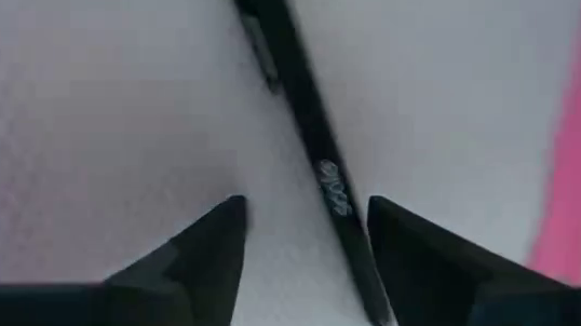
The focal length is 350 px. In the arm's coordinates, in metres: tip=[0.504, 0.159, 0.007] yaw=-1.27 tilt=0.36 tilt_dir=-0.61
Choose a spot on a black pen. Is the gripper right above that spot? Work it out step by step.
Black pen: pixel (299, 99)
Going straight down, the gripper lands at: (299, 207)
Gap right in the image ≈ -0.002 m
Gap up in the image ≈ 0.035 m
Image right, in the arm's axes = (cos(yaw), sin(yaw)) = (cos(-1.27), sin(-1.27)) = (0.296, -0.955)
Image up, in the arm's axes = (-sin(yaw), cos(yaw)) = (0.955, 0.296)
Move = gap right × image right + gap up × image up = -0.002 × (0.296, -0.955) + 0.035 × (0.955, 0.296) = (0.033, 0.012) m
Target = tip + move = (0.504, 0.159) + (0.033, 0.012) = (0.537, 0.171) m
Distance to move = √(0.033² + 0.012²) = 0.035 m
Lined up (within 0.02 m)? 0.035 ≥ 0.02, so no
